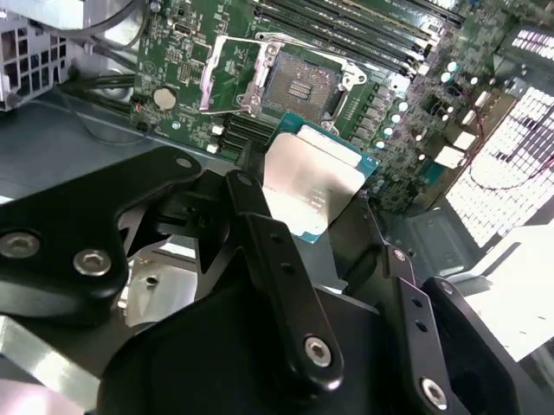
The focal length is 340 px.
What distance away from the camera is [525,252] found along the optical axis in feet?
0.768

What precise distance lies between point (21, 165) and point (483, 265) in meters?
0.337

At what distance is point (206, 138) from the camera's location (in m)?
0.340

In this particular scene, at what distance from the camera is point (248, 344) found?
6.5 cm

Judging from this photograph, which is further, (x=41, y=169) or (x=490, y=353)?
(x=41, y=169)

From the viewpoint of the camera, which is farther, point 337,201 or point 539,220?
point 539,220

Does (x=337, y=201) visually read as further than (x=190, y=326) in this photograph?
Yes

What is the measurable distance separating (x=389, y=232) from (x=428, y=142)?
9.6 cm

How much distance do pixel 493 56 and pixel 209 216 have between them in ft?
1.000

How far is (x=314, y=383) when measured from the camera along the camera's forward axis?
5.7 centimetres

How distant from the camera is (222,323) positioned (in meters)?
0.067

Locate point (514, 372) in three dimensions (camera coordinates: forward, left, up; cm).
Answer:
(8.5, -6.0, -4.2)

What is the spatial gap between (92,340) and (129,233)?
0.030m

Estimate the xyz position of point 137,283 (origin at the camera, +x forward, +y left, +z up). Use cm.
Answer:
(44.8, 18.2, -10.2)

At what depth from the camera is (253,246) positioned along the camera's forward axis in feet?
0.266

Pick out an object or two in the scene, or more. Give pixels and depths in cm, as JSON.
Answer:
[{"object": "cover", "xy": [228, 75], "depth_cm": 30.4}, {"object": "cpu", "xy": [317, 185], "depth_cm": 14.7}]

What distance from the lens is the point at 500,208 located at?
25.8cm

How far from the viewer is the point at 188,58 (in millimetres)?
296
